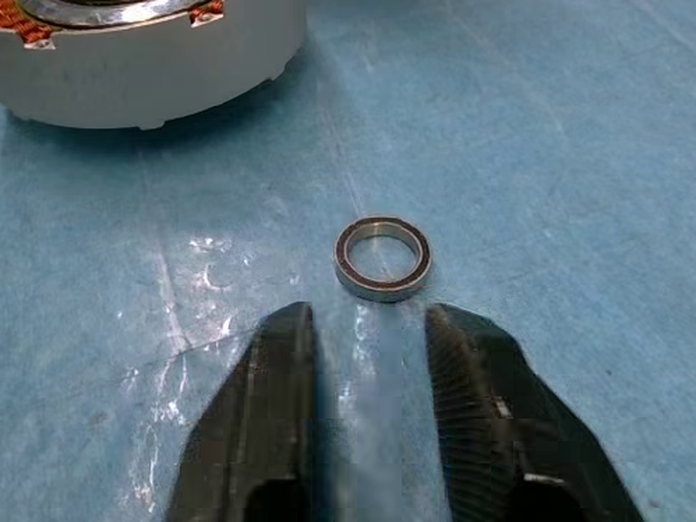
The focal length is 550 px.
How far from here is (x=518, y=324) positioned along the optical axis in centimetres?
10.9

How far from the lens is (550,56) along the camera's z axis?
16.7cm

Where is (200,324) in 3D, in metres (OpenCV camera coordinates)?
(-0.030, 0.013, 0.108)

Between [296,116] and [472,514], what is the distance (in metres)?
0.108

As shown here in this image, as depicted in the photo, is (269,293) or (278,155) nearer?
(269,293)

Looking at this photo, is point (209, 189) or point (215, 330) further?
point (209, 189)

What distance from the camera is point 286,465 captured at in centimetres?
6.2

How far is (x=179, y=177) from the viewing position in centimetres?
13.4

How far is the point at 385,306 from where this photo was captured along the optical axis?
4.40 inches

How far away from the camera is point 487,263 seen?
0.388 feet

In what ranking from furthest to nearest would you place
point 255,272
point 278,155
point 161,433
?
point 278,155 > point 255,272 > point 161,433

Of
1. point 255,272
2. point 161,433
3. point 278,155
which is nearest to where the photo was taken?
point 161,433

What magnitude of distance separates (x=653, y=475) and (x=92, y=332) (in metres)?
0.104

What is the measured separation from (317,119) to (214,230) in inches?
1.78

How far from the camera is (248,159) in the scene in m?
0.138

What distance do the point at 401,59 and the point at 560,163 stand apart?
58mm

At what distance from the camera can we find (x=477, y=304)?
0.112 meters

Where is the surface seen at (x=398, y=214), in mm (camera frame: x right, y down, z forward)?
(11, -10, 127)

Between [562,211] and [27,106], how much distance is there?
128mm

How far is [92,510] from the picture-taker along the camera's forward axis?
88 millimetres

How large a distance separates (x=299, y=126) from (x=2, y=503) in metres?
0.107

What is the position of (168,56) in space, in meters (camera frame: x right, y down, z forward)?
(-0.040, -0.045, 0.118)
